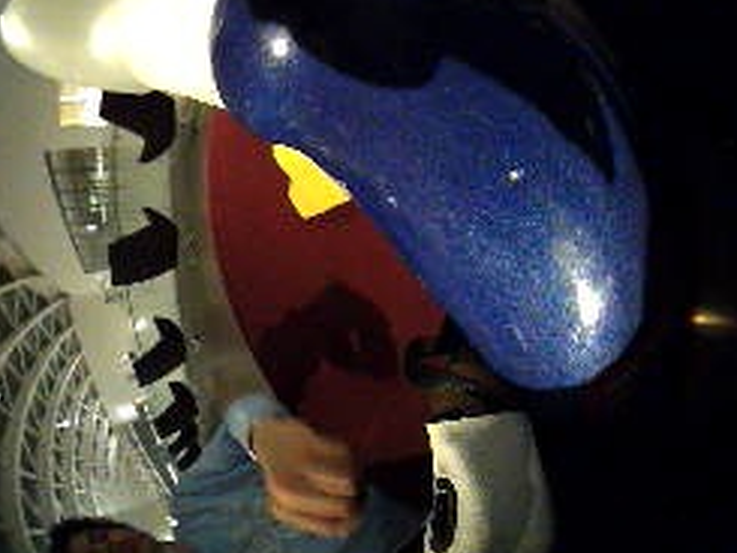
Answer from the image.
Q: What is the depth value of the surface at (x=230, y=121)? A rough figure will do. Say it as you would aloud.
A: thirteen inches
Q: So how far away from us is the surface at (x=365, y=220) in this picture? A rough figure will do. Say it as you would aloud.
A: ten inches
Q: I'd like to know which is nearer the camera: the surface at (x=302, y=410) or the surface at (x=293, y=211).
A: the surface at (x=293, y=211)
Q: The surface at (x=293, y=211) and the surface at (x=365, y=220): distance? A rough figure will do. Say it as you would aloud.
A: five inches
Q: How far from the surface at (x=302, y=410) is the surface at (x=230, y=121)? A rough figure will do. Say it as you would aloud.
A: twenty-two inches
